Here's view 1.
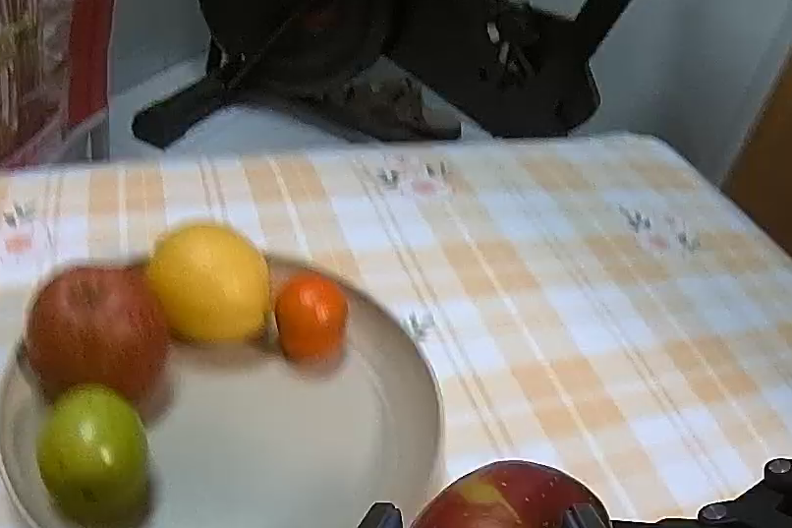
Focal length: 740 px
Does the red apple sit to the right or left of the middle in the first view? left
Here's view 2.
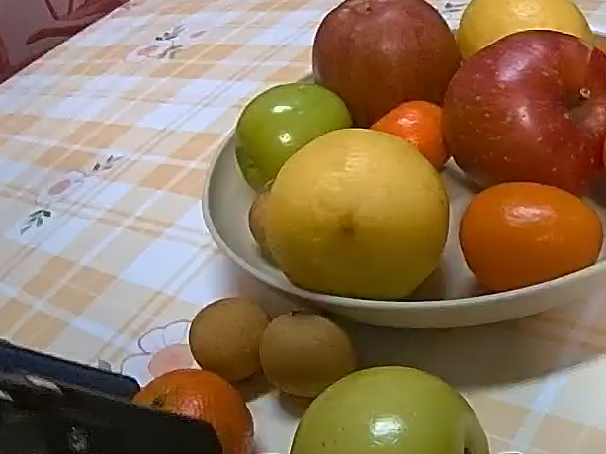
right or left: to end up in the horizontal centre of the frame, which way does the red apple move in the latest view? left
